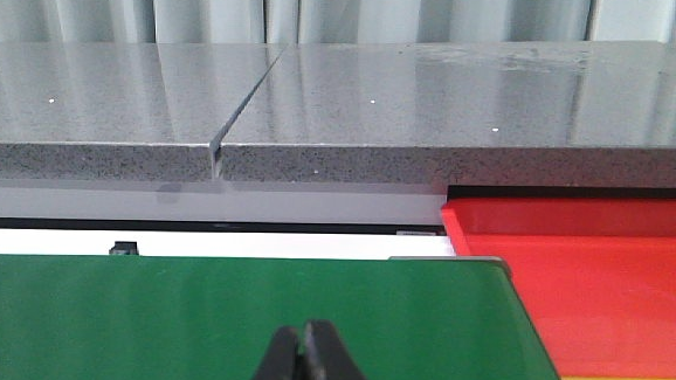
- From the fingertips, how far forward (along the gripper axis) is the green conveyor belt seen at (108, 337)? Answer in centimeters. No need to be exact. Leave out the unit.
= 18
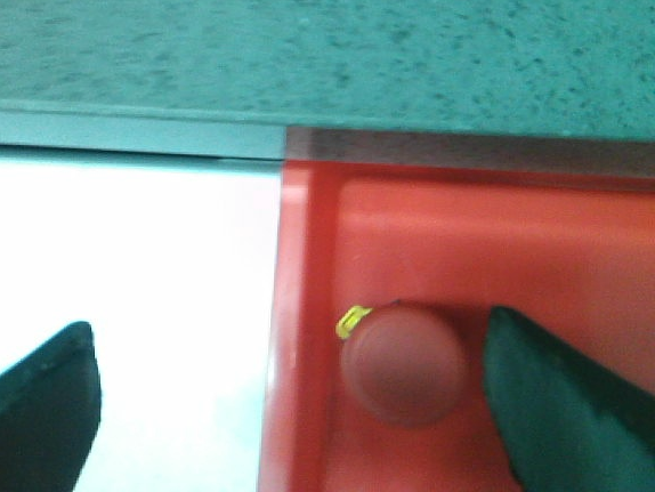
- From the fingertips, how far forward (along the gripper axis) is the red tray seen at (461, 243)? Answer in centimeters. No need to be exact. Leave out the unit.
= 13
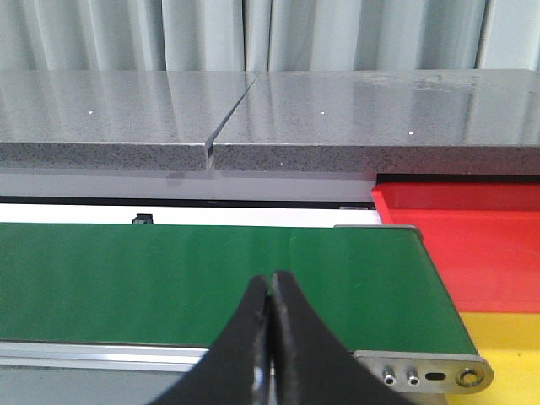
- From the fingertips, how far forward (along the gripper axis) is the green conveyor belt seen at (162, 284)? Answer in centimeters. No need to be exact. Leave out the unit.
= 17
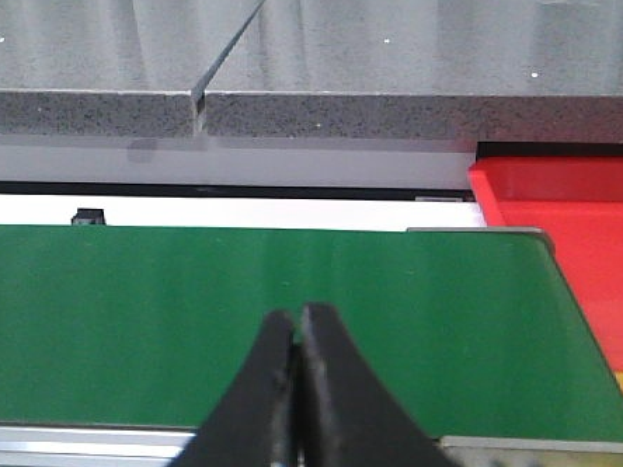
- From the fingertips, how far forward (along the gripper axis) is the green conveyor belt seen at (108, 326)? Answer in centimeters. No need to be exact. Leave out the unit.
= 17
